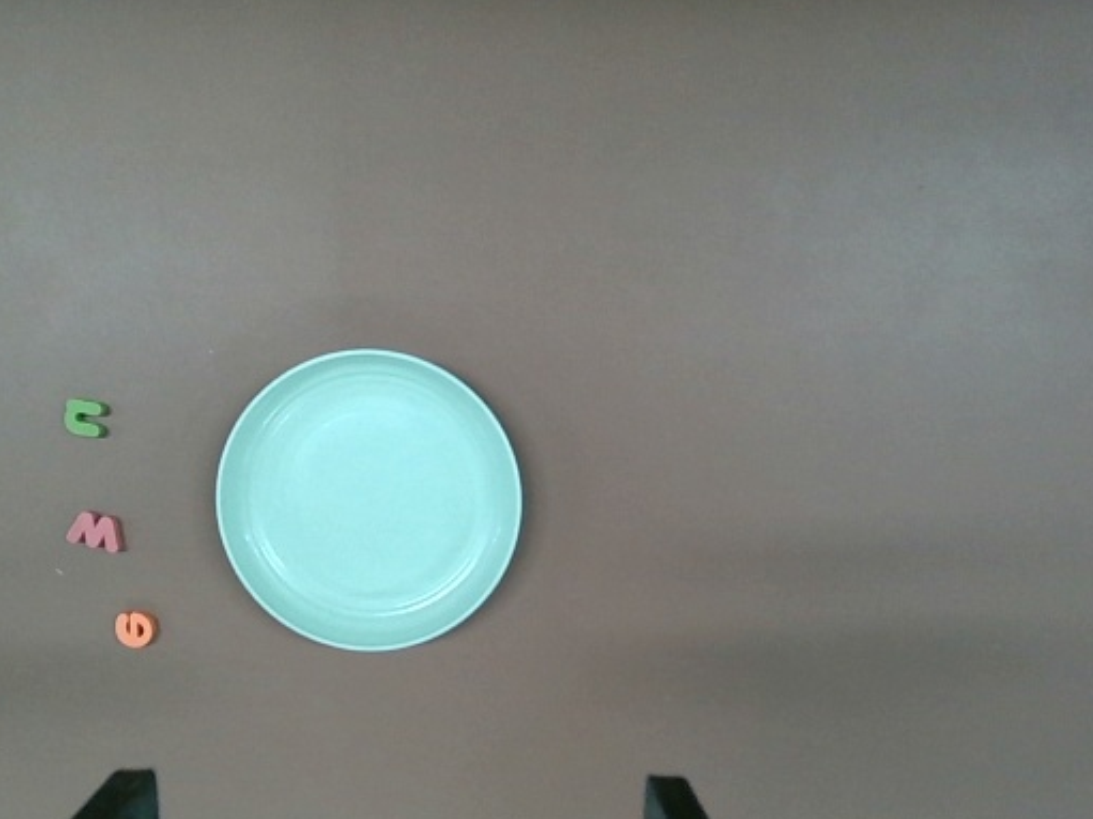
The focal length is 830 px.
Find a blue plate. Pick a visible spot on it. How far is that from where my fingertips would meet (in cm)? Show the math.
Where the fingertips would meet: at (408, 794), depth ≈ 16.4 cm
Blue plate: at (368, 501), depth ≈ 55.5 cm
Ahead = object depth - fingertip depth = 55.5 - 16.4 = 39.1 cm
Right of the fingertips ≈ -5.2 cm
Down from the fingertips ≈ -5.4 cm
Straight-line distance = √(ahead² + right² + down²) = √(39.1² + (-5.2)² + (-5.4)²) = 39.8 cm
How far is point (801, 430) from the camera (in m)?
0.55
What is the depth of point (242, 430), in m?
0.53
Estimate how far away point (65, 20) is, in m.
0.52
